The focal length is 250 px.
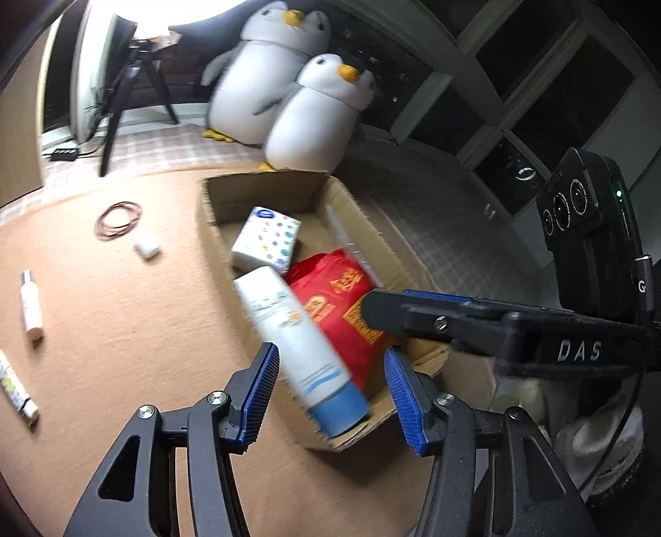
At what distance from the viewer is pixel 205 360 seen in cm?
18.9

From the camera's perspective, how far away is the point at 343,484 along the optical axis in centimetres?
17.7

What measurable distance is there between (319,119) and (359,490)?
0.420 metres

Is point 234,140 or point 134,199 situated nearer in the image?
point 134,199

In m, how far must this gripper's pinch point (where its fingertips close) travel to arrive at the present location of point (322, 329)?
0.067

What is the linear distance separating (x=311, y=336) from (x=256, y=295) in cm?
5.2

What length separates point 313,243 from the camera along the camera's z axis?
12.16 inches

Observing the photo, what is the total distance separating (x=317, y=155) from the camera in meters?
0.319

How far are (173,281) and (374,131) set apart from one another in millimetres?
751

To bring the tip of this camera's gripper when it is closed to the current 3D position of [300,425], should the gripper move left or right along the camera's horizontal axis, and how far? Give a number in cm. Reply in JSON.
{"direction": "left", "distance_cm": 2.3}

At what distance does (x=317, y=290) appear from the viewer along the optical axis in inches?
8.63

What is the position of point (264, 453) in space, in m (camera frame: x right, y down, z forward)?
(-0.055, 0.139, 0.168)

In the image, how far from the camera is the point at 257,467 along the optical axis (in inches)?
6.23

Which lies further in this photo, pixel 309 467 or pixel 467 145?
pixel 467 145

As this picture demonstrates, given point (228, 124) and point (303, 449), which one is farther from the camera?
point (228, 124)

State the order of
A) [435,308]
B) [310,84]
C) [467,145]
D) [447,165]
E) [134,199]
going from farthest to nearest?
[467,145], [447,165], [310,84], [134,199], [435,308]

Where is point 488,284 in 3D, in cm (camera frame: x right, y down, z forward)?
(36.5, 0.6, 51.9)

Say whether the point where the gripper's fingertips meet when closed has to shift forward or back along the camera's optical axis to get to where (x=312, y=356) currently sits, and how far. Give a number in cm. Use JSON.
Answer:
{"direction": "forward", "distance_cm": 4.5}

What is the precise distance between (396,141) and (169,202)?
2.576 feet

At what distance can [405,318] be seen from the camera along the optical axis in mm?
113

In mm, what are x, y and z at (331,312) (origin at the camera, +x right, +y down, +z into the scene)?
(0, 25, 207)

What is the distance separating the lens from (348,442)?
144 mm

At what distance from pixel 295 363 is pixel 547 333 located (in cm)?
15.3

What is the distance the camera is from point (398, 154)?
2.324 feet

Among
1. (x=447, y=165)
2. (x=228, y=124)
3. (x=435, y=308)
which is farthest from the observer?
(x=447, y=165)

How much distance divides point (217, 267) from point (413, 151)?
2.893ft

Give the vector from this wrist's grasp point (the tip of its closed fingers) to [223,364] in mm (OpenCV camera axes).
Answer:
(-92, 34, 64)
